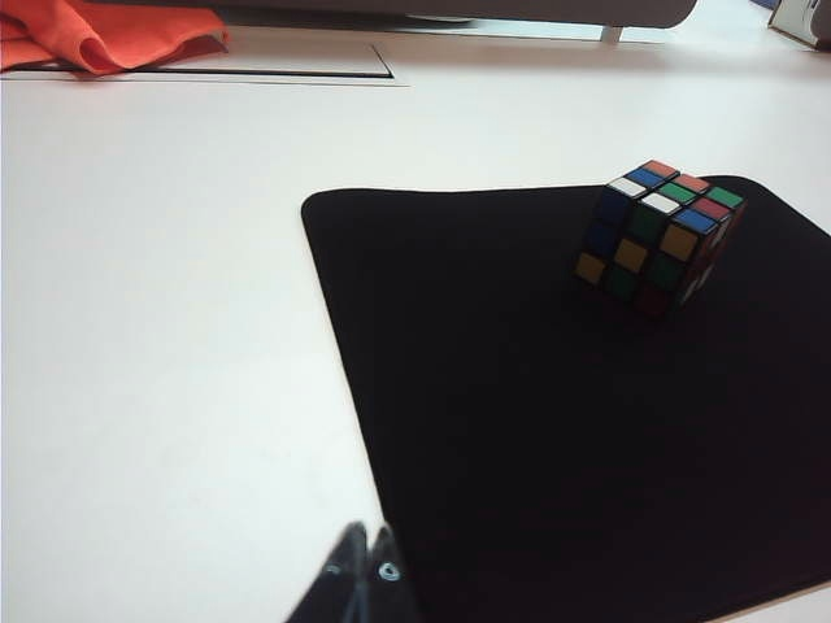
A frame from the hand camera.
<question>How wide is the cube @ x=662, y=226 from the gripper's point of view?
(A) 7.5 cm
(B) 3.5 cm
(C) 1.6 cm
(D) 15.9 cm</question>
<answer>(A) 7.5 cm</answer>
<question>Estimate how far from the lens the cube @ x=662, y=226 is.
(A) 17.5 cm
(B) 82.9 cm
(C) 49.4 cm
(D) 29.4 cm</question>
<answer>(D) 29.4 cm</answer>
